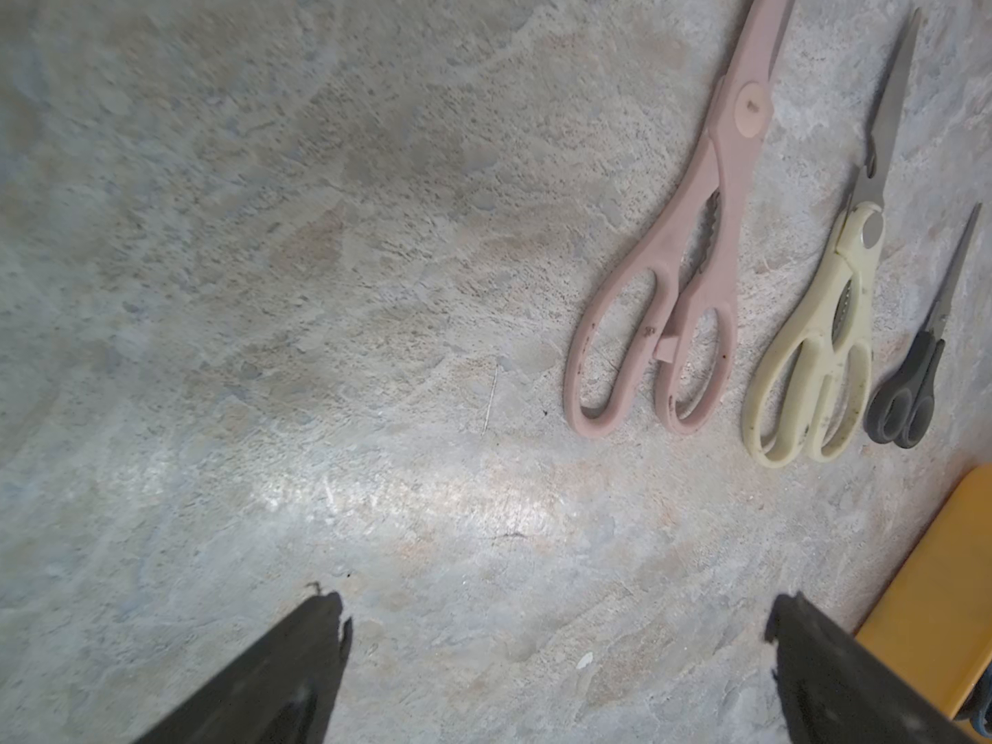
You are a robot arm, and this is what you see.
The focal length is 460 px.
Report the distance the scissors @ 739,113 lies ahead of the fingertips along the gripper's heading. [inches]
4.6 inches
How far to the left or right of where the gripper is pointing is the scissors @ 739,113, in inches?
Right by 2.5 inches
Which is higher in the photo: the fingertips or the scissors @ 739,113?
The scissors @ 739,113
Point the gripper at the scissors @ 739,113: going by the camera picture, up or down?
Up
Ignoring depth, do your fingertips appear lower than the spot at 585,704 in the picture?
No
